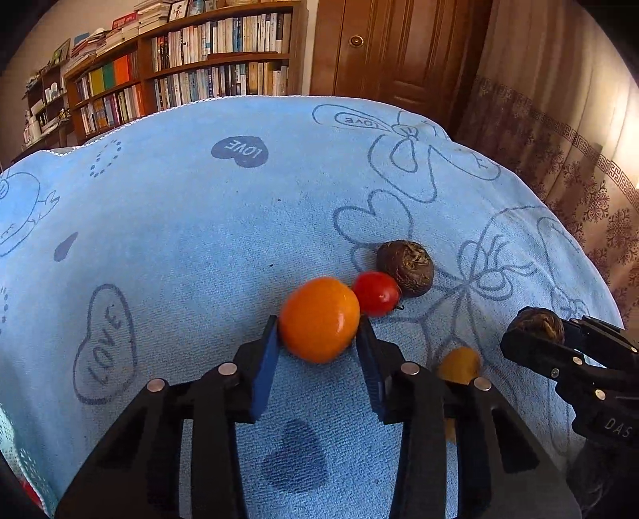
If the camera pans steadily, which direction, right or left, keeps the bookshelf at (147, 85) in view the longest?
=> left
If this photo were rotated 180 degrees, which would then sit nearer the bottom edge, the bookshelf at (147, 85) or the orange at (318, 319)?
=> the bookshelf
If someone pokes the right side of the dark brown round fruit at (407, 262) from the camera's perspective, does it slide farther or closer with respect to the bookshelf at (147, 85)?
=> closer
